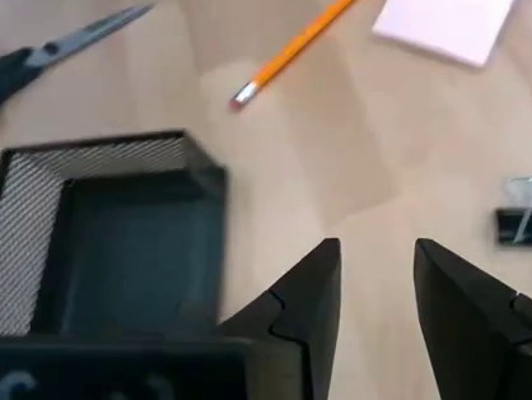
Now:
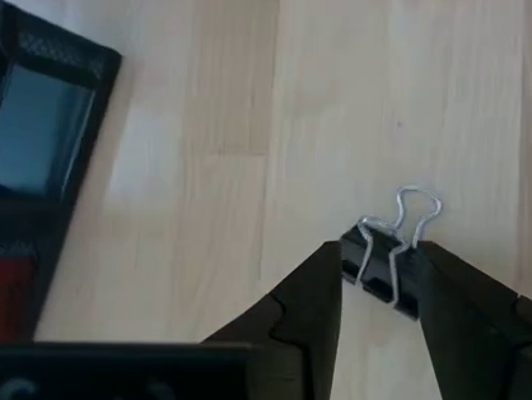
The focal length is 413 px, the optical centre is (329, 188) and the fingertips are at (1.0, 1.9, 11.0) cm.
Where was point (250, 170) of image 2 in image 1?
[389, 213]
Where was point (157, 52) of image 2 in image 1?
[265, 167]
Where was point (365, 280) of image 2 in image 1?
[520, 241]
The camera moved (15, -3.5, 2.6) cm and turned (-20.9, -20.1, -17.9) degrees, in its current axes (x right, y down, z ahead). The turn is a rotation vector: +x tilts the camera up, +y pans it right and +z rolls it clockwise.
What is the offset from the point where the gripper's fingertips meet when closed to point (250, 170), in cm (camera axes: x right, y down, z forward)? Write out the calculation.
Match in image 1: (389, 213)
Lens distortion: small
Without the rotation = (389, 213) rotated by (20.9, 20.1, 17.9) degrees = (570, 99)
Disparity in x = 570 - 250 = 320 px
Pixels from centre = 570 - 329 = 241 px
Depth = (focal length · move right - pixels from centre · move ahead) / disparity = (413 · 15 - 241 · 2.6) / 320 = (6195 - 626.6) / 320 = 5568.4 / 320 = 17.4 cm
Right of the camera = (x - centre x) · depth / focal length = (250 - 329) · 17.4 / 413 = -3.3 cm
Down from the camera = (y - centre y) · depth / focal length = (170 - 188) · 17.4 / 413 = -0.8 cm
From the fingertips = (right, down, depth) - fingertips = (-3.3, -0.8, 17.4) - (1.0, 1.9, 11.0) = (-4.3, -2.7, 6.4) cm
Between the fingers? no
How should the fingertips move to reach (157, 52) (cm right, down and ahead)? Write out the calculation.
Match in image 1: (265, 167)
Lens distortion: small
Without the rotation = (265, 167) rotated by (20.9, 20.1, 17.9) degrees = (448, 8)
Disparity in x = 448 - 157 = 291 px
Pixels from centre = 448 - 329 = 119 px
Depth = (focal length · move right - pixels from centre · move ahead) / disparity = (413 · 15 - 119 · 2.6) / 291 = (6195 - 309.4) / 291 = 5885.6 / 291 = 20.2 cm
Right of the camera = (x - centre x) · depth / focal length = (157 - 329) · 20.2 / 413 = -8.4 cm
Down from the camera = (y - centre y) · depth / focal length = (52 - 188) · 20.2 / 413 = -6.7 cm
From the fingertips = (right, down, depth) - fingertips = (-8.4, -6.7, 20.2) - (1.0, 1.9, 11.0) = (-9.4, -8.6, 9.2) cm
Between the fingers? no
